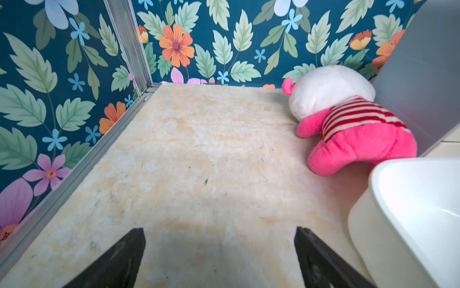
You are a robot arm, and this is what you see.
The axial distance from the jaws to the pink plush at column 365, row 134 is 9.7 cm.
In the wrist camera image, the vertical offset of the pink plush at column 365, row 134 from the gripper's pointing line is 1.8 cm up.
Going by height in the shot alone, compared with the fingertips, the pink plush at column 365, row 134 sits higher.
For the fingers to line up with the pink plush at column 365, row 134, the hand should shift 15.3 cm to the right.
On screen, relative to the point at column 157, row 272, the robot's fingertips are higher.
